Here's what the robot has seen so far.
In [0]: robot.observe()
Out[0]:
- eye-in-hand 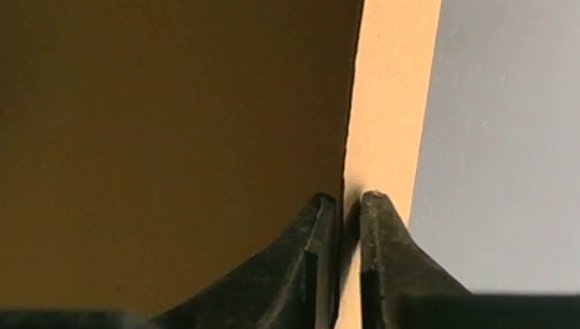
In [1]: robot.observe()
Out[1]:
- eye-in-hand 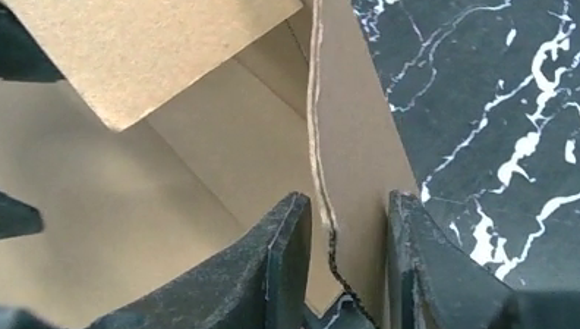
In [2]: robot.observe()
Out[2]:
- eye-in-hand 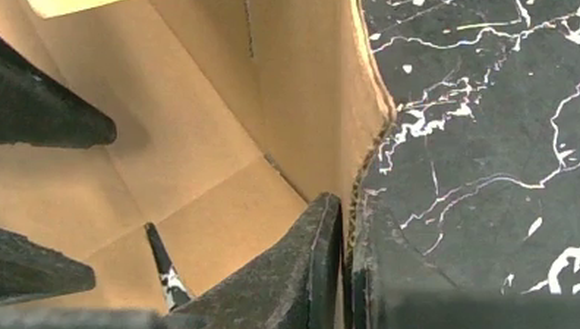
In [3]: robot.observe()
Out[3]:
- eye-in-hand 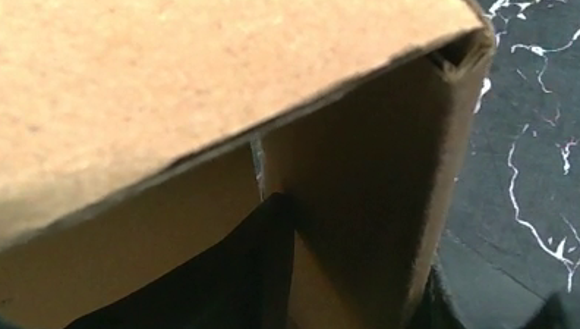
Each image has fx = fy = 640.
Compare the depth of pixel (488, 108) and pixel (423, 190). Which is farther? pixel (488, 108)
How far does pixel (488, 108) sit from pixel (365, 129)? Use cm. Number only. 19.5
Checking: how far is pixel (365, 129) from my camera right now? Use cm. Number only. 9.5
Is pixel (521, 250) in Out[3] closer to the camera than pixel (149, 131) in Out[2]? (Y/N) Y
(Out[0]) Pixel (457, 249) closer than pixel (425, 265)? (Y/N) N
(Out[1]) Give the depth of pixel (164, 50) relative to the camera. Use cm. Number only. 14.9
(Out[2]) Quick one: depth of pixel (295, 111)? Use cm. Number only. 21.7
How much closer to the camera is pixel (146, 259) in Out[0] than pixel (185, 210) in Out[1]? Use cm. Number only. 8.4
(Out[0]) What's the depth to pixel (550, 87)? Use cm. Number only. 54.4
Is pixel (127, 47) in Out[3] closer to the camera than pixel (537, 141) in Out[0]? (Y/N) Y
